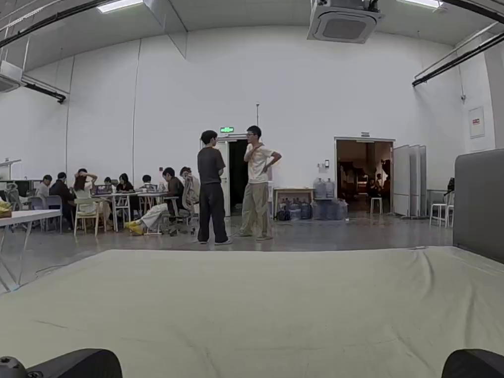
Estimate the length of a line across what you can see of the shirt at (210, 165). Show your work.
Actual span ≈ 53.7 cm
Opposite edges: (209, 145), (212, 183)
Apparent span = √((212 - 209)² + (183 - 145)²) = 38 px
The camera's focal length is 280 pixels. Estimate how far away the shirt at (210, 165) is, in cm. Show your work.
Depth = focal length · actual span / apparent span = 280 · 53.7 / 38 = 395.7 cm
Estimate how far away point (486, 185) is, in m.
1.090
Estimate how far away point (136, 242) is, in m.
4.041
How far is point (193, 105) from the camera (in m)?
6.944
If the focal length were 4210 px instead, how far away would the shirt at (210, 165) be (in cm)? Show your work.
Depth = focal length · actual span / apparent span = 4210 · 53.7 / 38 = 5949.4 cm
